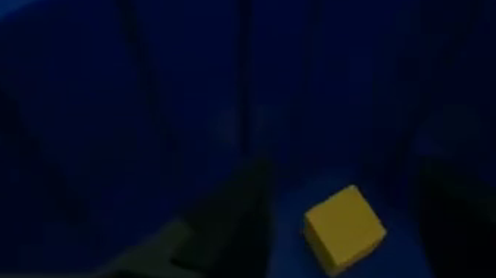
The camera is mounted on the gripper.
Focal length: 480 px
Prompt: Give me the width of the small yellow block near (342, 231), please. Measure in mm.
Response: 37 millimeters

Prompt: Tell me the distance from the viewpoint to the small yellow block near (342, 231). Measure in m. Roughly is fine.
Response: 0.24 meters

